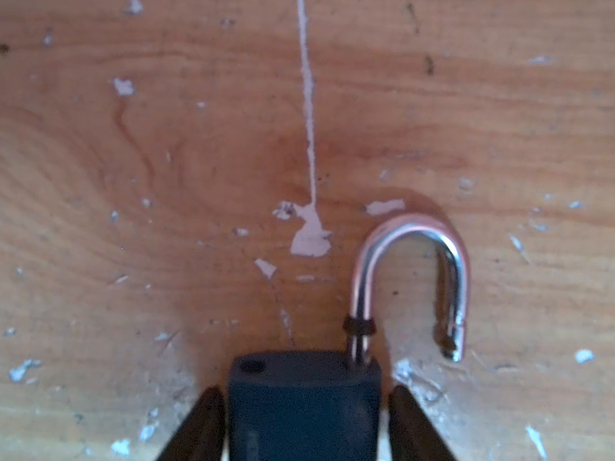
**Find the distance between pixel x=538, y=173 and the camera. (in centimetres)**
9.5 centimetres.

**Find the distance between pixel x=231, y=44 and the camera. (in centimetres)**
8.6 centimetres.

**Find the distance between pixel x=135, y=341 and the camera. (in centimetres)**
9.9 centimetres.

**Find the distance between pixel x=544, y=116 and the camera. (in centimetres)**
9.3 centimetres.

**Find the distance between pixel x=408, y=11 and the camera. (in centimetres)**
8.6 centimetres.

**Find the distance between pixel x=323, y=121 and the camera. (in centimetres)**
9.1 centimetres.

